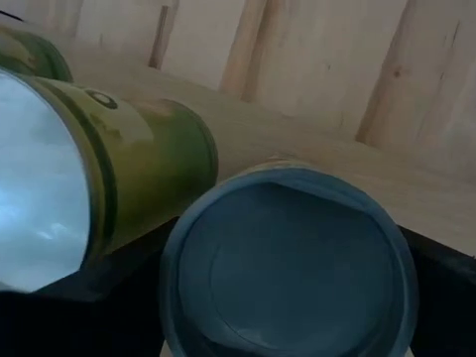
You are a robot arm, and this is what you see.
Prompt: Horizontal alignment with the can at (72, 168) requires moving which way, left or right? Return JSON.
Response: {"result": "left"}

